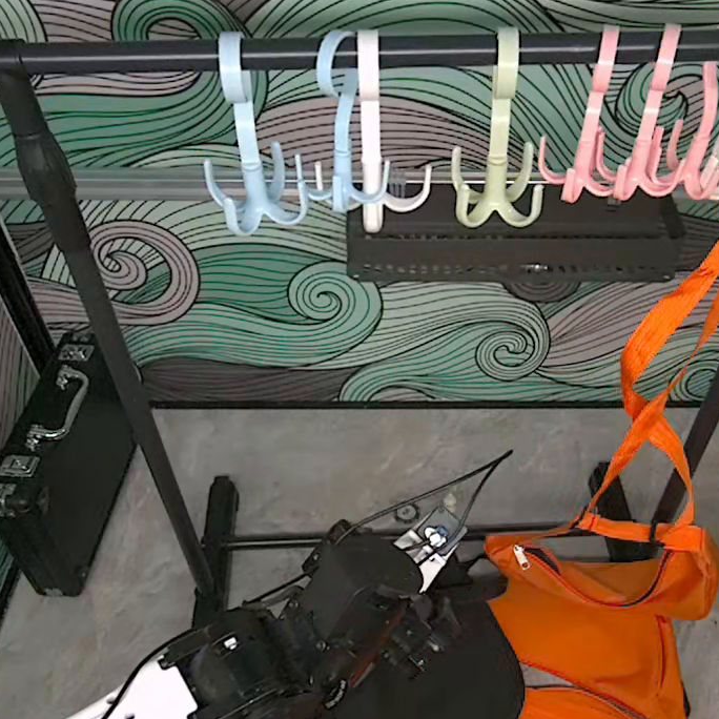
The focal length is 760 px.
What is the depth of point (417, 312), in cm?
115.3
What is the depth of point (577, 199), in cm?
56.8
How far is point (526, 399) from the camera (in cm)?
126.7
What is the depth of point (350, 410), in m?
1.241
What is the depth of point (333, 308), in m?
1.155
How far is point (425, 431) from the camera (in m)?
1.216
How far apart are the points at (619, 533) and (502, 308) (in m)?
0.503
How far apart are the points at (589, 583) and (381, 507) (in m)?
0.356
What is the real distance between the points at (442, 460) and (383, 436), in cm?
10.8
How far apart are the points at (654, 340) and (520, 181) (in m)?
0.174
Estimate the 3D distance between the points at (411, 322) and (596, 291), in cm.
27.9
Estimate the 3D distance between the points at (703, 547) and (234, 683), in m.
0.479
